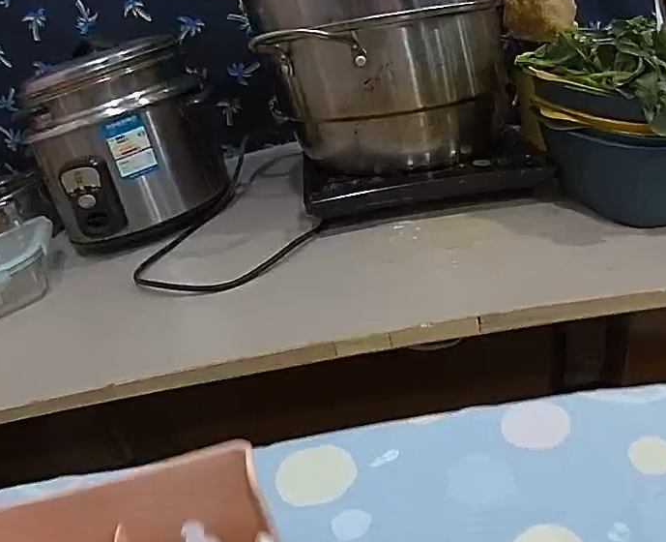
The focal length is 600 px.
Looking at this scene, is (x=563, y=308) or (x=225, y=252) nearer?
(x=563, y=308)

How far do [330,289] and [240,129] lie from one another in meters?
0.572

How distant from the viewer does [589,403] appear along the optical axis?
1.271 ft

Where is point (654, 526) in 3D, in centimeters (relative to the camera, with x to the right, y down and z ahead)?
(19.0, 12.8, 28.4)

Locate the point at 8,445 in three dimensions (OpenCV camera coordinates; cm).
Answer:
(-37.2, 18.8, 59.4)

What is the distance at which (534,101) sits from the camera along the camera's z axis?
60.4 cm

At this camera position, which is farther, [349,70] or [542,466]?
[349,70]

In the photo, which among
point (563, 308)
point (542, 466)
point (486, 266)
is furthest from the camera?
point (486, 266)

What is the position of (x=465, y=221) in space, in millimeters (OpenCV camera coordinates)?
(140, -57, 626)

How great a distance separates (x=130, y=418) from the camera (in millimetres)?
591

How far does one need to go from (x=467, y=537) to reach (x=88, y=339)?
415 mm

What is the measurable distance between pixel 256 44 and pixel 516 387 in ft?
1.546

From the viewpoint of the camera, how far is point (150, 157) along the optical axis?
71.3cm

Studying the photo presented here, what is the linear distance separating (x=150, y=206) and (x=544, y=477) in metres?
0.571

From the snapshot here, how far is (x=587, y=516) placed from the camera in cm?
30.2

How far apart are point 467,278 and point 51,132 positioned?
1.720ft

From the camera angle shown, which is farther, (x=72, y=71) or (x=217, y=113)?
(x=217, y=113)

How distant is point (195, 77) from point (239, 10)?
0.210 meters

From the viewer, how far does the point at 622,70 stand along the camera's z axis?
1.599 ft

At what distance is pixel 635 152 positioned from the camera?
50.2cm

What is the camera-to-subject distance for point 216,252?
682mm

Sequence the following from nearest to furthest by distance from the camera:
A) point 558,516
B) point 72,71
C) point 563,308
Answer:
point 558,516 → point 563,308 → point 72,71

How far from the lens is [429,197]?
0.640 meters
